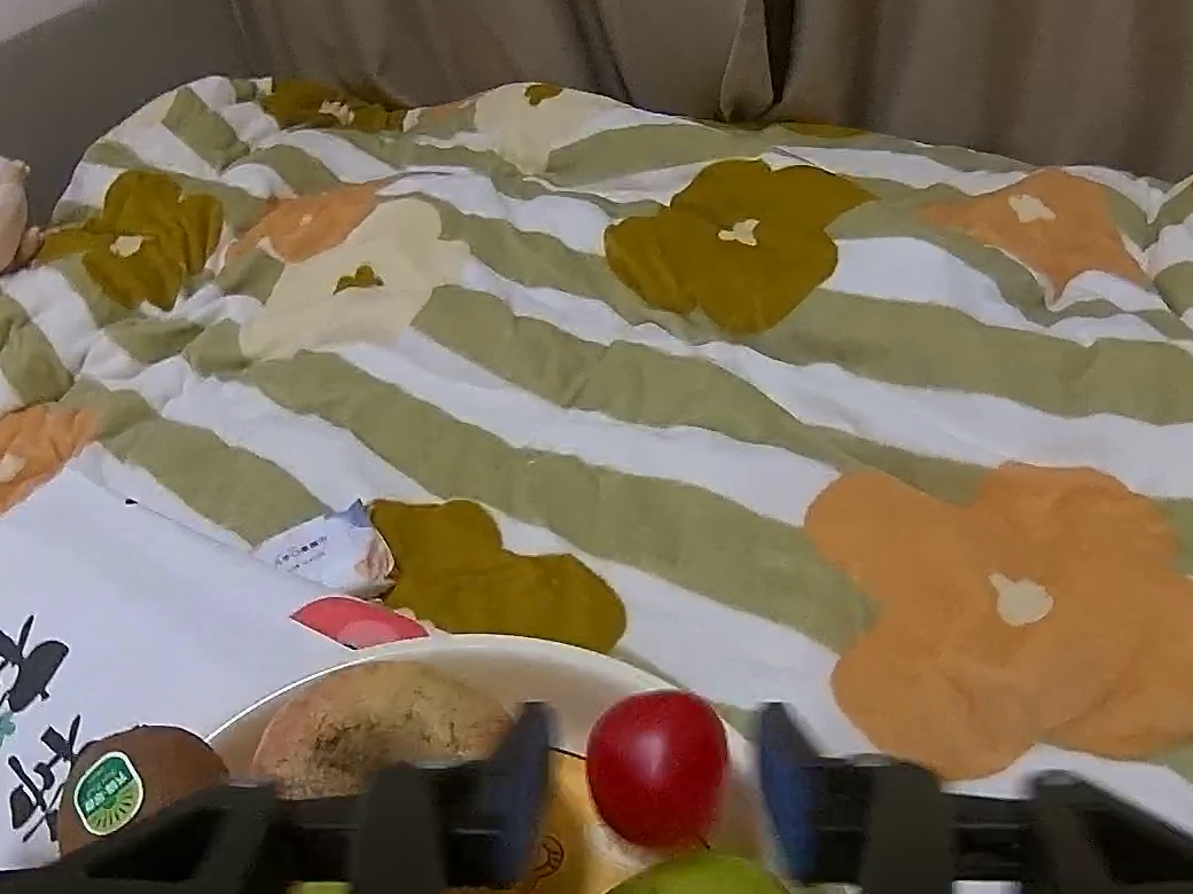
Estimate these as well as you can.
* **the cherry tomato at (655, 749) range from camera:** 13.8 cm
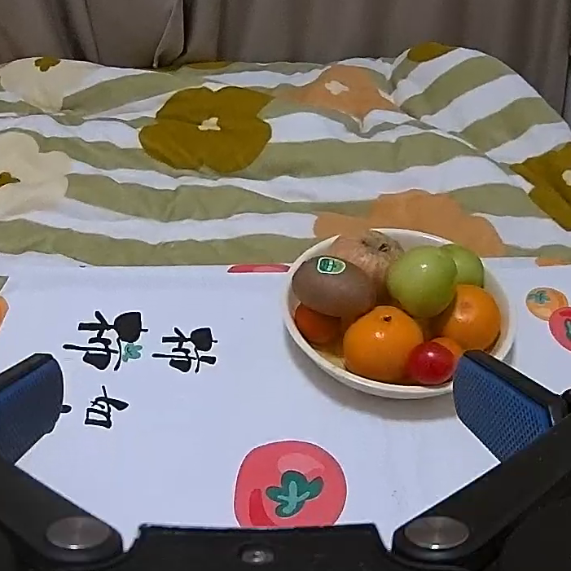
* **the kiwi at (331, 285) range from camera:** 45.2 cm
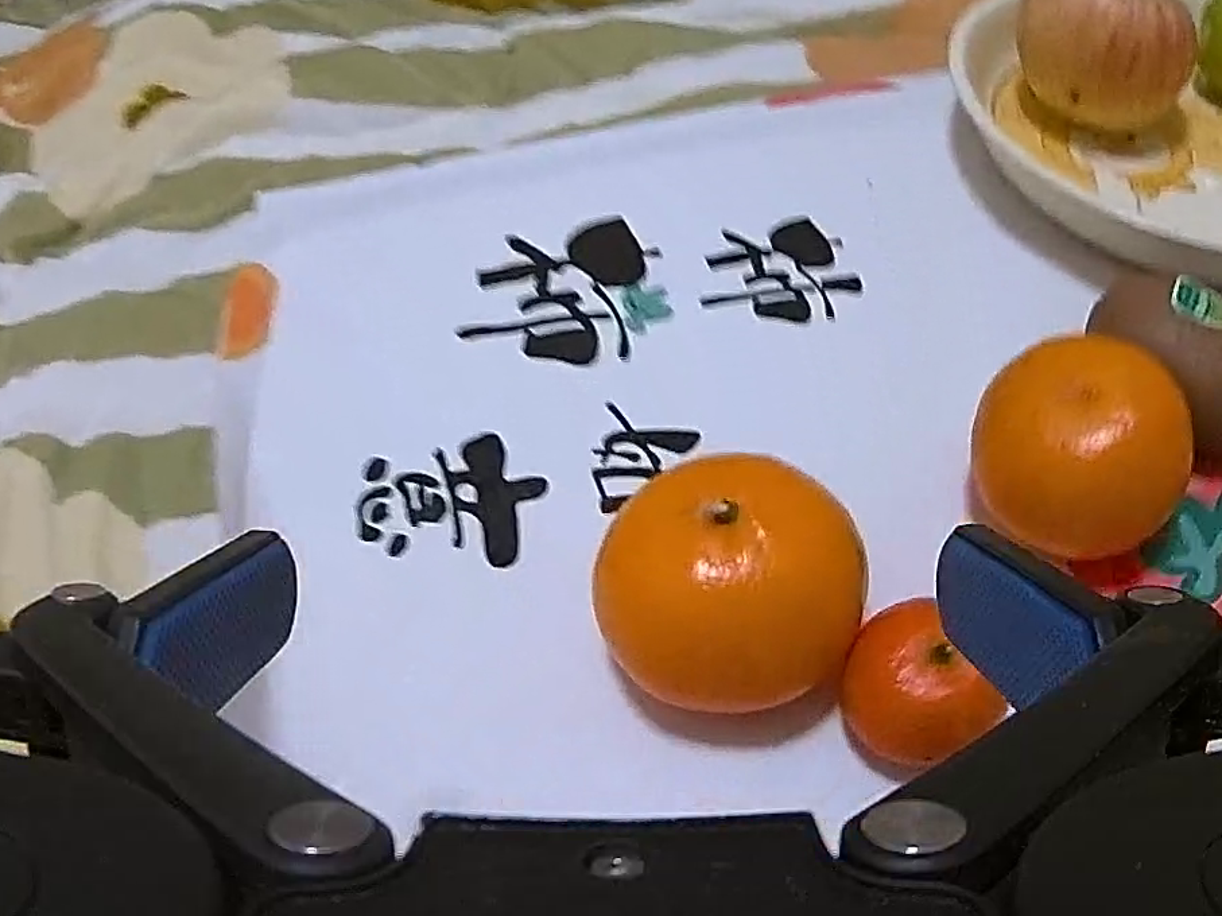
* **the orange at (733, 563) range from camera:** 20.3 cm
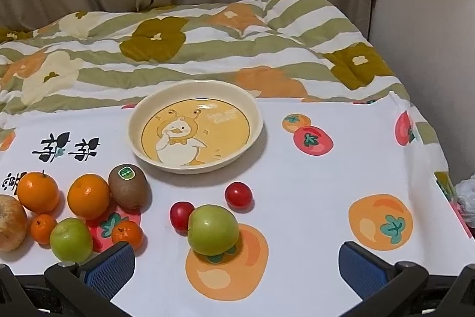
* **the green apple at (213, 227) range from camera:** 32.5 cm
